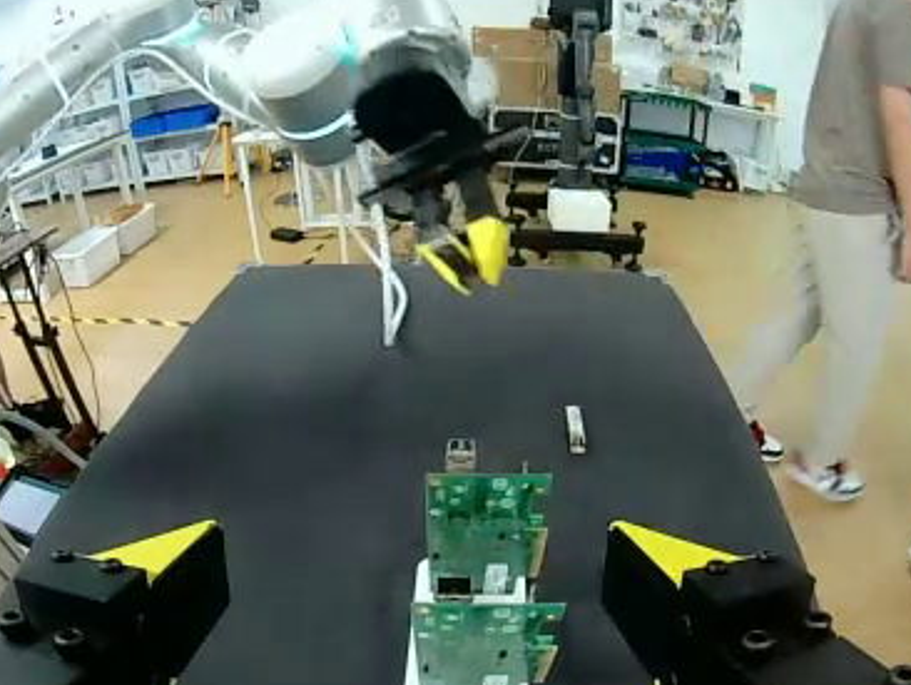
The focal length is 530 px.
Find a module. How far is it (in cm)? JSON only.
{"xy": [486, 519], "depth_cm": 27.6}
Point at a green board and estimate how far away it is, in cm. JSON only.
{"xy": [476, 648], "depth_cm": 21.9}
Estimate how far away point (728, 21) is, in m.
3.094
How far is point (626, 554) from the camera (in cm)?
9.3
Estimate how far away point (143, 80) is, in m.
3.563
